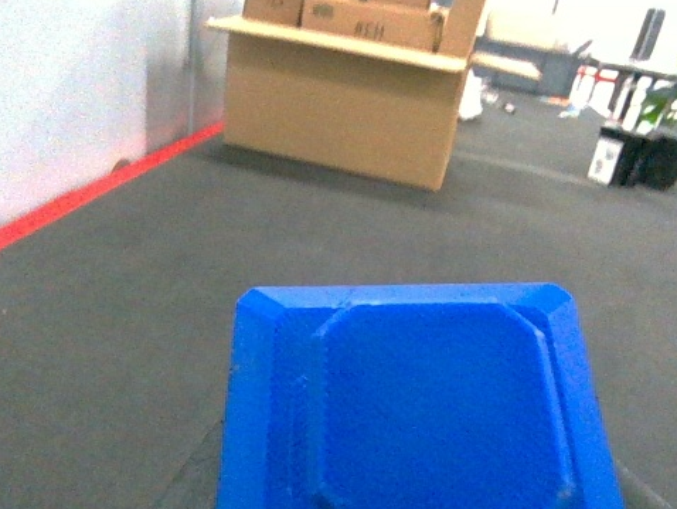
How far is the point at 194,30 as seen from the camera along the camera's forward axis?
117.9 cm

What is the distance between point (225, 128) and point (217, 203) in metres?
0.33

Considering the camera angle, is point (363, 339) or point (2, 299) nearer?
point (363, 339)

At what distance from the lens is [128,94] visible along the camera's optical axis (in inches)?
38.82

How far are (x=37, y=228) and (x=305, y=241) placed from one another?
0.35 meters

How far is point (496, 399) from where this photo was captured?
0.07 m

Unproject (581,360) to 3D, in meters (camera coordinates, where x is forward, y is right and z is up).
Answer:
(0.070, 0.030, -0.013)

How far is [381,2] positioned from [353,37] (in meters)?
0.08

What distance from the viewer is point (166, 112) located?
1.14m

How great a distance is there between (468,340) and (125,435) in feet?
1.43

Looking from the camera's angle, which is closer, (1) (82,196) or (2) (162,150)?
(1) (82,196)

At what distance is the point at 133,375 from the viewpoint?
0.51m

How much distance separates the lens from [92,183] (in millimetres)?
938

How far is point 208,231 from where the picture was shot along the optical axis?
818 millimetres

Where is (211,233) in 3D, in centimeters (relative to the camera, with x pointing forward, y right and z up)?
(81.5, -17.9, 2.9)

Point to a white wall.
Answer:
(17, 70)

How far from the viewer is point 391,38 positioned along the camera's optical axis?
1080 mm

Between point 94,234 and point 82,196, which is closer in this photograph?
point 94,234
